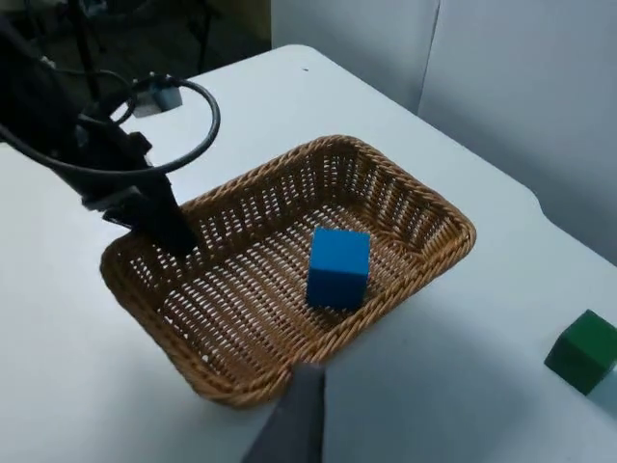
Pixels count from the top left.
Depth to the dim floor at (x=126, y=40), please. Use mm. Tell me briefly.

The dim floor at (x=126, y=40) is at a depth of 2581 mm.

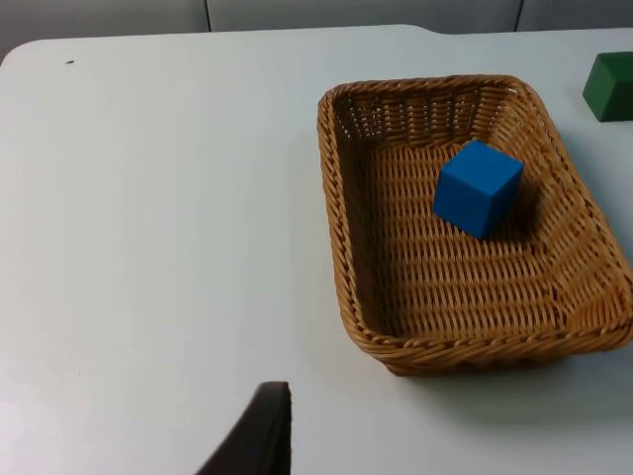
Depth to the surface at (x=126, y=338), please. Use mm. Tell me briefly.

The surface at (x=126, y=338) is at a depth of 471 mm.

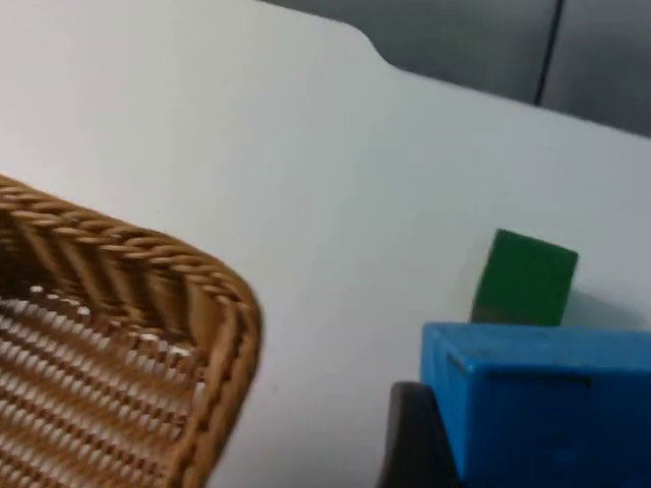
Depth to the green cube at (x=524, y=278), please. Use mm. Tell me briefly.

The green cube at (x=524, y=278) is at a depth of 363 mm.

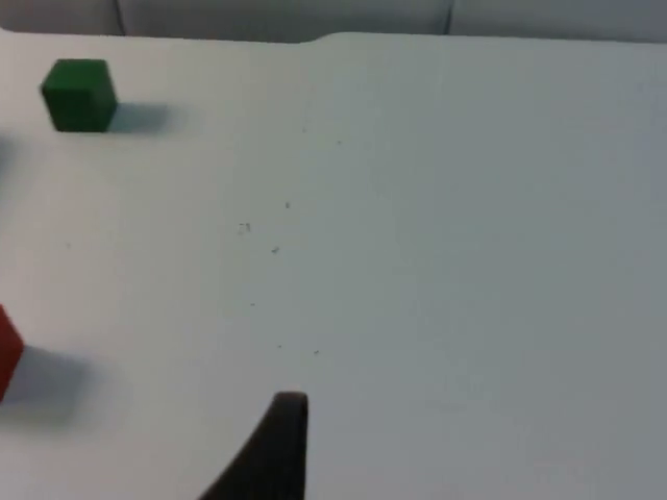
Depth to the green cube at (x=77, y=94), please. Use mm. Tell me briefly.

The green cube at (x=77, y=94) is at a depth of 604 mm.

